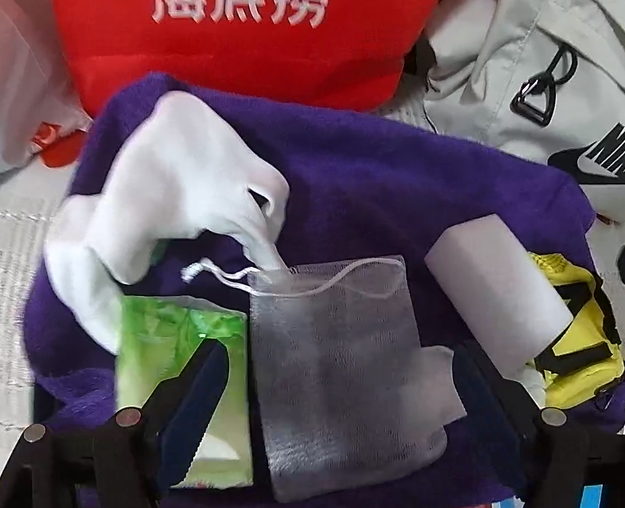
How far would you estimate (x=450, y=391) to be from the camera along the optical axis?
16.8cm

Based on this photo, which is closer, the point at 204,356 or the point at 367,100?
the point at 204,356

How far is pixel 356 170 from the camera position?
21.9 cm

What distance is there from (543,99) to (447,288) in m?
0.15

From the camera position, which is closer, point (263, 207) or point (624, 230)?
point (263, 207)

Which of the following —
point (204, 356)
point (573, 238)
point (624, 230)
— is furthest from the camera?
point (624, 230)

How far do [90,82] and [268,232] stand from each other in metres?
0.17

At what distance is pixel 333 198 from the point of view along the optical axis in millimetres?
210

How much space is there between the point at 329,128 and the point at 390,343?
126 mm

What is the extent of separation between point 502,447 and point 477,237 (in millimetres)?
130

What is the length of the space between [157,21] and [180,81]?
4.0cm

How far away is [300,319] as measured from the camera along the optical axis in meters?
0.15

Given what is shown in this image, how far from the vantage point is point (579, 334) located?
175 millimetres

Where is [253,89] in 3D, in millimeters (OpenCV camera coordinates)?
(-39, -104, 208)

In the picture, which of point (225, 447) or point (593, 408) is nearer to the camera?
point (225, 447)

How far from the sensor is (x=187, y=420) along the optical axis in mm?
80

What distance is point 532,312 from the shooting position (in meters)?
0.16

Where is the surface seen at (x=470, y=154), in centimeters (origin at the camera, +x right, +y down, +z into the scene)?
(10.6, -6.8, 21.8)

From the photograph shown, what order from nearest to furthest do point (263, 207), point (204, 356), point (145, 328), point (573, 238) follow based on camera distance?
1. point (204, 356)
2. point (145, 328)
3. point (263, 207)
4. point (573, 238)

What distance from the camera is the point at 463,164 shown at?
0.729 ft

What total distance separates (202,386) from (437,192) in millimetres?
195

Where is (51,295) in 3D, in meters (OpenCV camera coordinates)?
(-0.114, 0.018, 0.125)

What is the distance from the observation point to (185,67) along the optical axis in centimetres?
18.5
